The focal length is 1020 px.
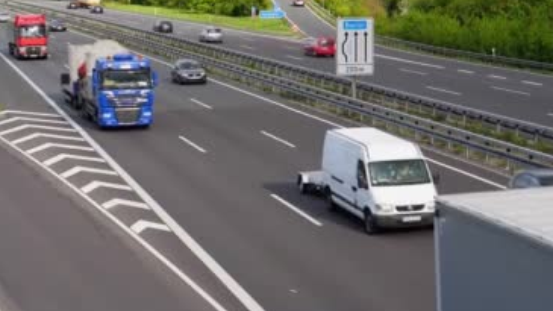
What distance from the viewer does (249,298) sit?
18227 millimetres

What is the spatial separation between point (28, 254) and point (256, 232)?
505 centimetres

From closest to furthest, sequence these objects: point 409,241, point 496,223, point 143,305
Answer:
1. point 496,223
2. point 143,305
3. point 409,241

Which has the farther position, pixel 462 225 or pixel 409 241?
pixel 409 241

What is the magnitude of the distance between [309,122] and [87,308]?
22.7 metres

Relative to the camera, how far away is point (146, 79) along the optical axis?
1499 inches

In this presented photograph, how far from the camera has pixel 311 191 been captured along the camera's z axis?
26.8 m

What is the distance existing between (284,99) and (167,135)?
11163mm

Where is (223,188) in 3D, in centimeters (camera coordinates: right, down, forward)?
(-143, 90, 2757)

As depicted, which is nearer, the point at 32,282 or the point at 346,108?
the point at 32,282

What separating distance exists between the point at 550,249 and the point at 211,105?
3525 centimetres

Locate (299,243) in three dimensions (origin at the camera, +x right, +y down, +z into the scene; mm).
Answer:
(478, 1866, 21896)

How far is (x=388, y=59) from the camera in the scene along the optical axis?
230 ft

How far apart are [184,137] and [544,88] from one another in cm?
2278

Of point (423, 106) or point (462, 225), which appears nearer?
point (462, 225)

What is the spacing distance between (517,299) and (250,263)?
1027cm

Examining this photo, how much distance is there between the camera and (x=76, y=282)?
19.2m

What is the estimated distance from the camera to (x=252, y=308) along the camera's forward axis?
57.9 ft

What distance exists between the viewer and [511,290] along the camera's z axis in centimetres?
1074

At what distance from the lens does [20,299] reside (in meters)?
18.2

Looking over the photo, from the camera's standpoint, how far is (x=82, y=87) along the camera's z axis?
4137cm

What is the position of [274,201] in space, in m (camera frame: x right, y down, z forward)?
(-0.04, 1.15, 26.02)

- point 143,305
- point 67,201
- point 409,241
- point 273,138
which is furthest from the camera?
point 273,138
